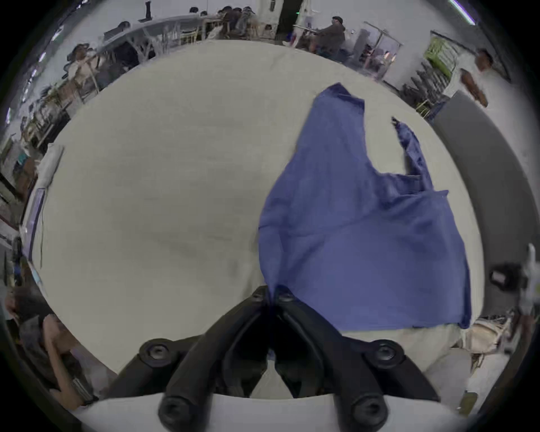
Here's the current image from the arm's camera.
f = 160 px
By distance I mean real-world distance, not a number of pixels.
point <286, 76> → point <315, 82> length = 9.1 cm
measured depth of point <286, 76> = 32.0 cm
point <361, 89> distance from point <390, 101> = 24.6 cm
